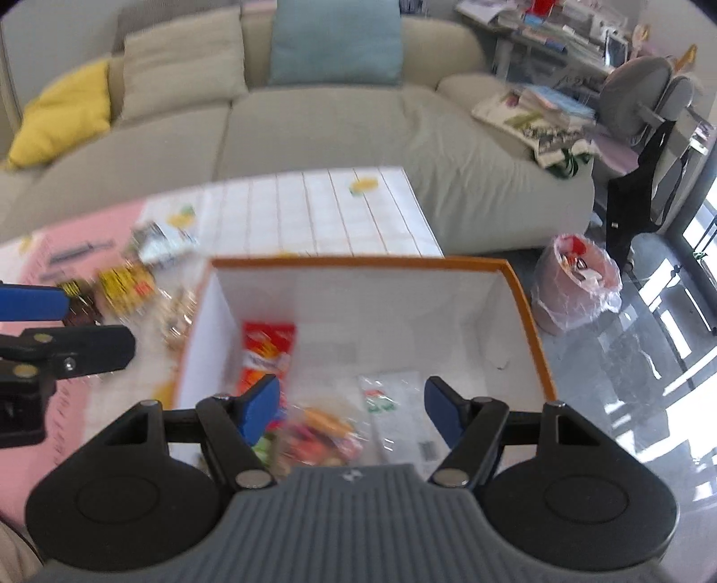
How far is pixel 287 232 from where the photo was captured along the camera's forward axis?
1.624 ft

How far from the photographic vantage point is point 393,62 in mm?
900

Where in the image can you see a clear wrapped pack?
[177, 323]

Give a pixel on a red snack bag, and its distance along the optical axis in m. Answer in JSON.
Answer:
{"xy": [265, 354], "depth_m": 0.353}

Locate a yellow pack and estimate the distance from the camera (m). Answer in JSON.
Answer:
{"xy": [126, 287], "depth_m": 0.381}

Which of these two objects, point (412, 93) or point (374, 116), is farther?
point (412, 93)

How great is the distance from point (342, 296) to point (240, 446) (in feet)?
0.93

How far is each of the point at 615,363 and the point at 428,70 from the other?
4.110 ft

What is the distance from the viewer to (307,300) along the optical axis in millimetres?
351

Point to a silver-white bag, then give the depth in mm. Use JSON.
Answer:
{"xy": [161, 242], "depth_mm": 396}

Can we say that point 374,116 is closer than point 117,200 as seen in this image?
No

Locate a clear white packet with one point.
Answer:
(399, 413)

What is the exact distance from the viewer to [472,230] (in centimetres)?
79.1

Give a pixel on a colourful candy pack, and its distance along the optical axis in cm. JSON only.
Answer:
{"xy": [323, 435], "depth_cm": 26.1}

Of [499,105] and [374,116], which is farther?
[499,105]

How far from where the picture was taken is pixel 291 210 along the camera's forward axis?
1.741 feet

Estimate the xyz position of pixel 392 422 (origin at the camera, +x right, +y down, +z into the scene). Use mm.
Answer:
(39, 122, 327)

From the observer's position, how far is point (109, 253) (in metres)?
0.46

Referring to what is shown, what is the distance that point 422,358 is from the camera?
374mm

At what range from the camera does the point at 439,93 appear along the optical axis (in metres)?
1.05

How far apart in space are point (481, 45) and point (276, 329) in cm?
146.0

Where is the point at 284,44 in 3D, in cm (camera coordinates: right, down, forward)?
(-22.6, -84.7, 84.7)

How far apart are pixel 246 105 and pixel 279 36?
1.010ft
